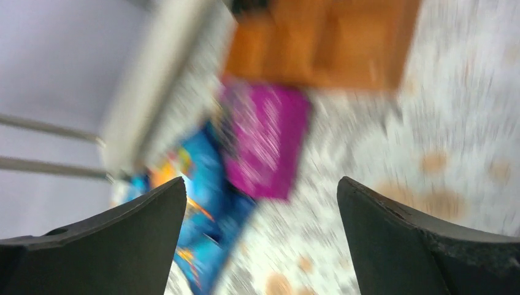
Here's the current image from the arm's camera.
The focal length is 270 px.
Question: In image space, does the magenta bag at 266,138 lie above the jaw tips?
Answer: yep

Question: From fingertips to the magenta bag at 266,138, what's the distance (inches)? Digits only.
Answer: 6.2

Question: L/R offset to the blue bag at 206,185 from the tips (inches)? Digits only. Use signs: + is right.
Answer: -2.9

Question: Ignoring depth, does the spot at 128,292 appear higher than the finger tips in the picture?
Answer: nope

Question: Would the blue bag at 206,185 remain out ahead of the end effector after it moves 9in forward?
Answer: nope

